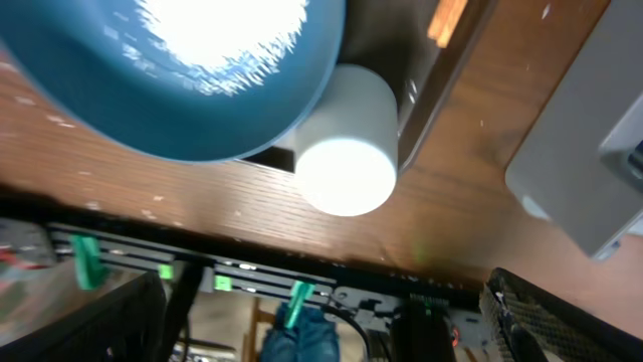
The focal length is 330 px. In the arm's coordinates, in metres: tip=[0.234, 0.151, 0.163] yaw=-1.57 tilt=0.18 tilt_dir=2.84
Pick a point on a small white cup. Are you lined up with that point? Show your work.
Small white cup: at (347, 135)
Spot straight below the gripper: (329, 147)
Error right in the image ≈ 0.009 m
Error up in the image ≈ 0.006 m
Image right, in the arm's axes = (cos(yaw), sin(yaw)) = (cos(-1.57), sin(-1.57)) = (0.001, -1.000)
Image up, in the arm's axes = (-sin(yaw), cos(yaw)) = (1.000, 0.001)
Move = error right × image right + error up × image up = 0.009 × (0.001, -1.000) + 0.006 × (1.000, 0.001) = (0.006, -0.009) m
Target = tip + move = (0.234, 0.151) + (0.006, -0.009) = (0.240, 0.142) m
Distance to move = √(0.006² + (-0.009)²) = 0.011 m
Lined up (within 0.02 m)? 0.011 < 0.02, so yes
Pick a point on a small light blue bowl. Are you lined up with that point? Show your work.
Small light blue bowl: at (186, 126)
Spot straight below the gripper: (329, 147)
Error right in the image ≈ -0.105 m
Error up in the image ≈ -0.019 m, after correcting for the viewing angle (in raw pixels, the point is above the landing spot)
Image right, in the arm's axes = (cos(yaw), sin(yaw)) = (cos(-1.57), sin(-1.57)) = (0.001, -1.000)
Image up, in the arm's axes = (-sin(yaw), cos(yaw)) = (1.000, 0.001)
Move = error right × image right + error up × image up = -0.105 × (0.001, -1.000) + (-0.019) × (1.000, 0.001) = (-0.019, 0.105) m
Target = tip + move = (0.234, 0.151) + (-0.019, 0.105) = (0.215, 0.256) m
Distance to move = √((-0.019)² + 0.105²) = 0.107 m
Lined up (within 0.02 m)? 0.107 ≥ 0.02, so no
